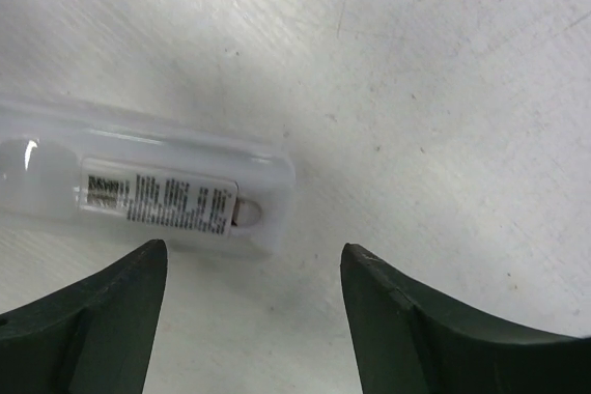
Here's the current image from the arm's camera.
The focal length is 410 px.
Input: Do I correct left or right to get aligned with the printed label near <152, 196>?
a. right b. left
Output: b.
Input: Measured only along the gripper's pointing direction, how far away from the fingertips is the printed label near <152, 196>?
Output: 1.5 cm
